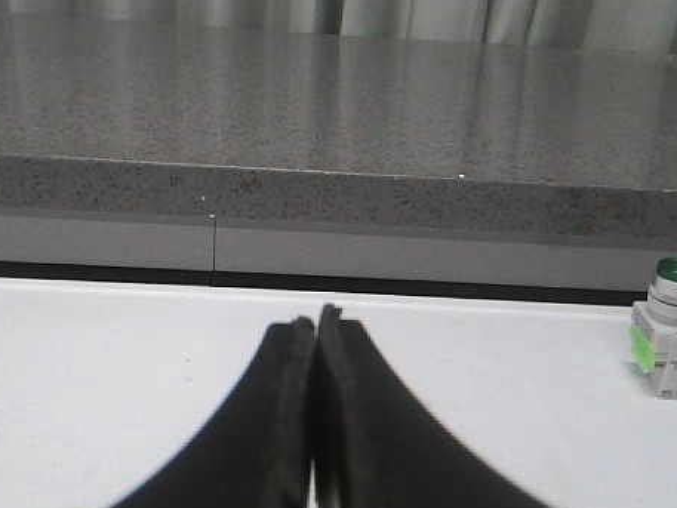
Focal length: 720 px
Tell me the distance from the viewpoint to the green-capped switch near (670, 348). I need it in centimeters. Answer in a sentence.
In camera coordinates, the green-capped switch near (670, 348) has a depth of 44.2 centimeters.
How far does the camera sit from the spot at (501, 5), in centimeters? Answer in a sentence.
The z-distance from the camera to the spot at (501, 5) is 106.7 centimeters.
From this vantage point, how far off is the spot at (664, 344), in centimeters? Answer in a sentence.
The z-distance from the camera to the spot at (664, 344) is 44.1 centimeters.
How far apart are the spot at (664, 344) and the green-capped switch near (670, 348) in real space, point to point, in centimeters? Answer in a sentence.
A string stretched from the spot at (664, 344) to the green-capped switch near (670, 348) would measure 0.5 centimeters.
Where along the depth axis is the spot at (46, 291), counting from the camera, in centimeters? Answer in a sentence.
The estimated depth of the spot at (46, 291) from the camera is 51.8 centimeters.
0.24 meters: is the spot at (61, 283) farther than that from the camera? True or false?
true
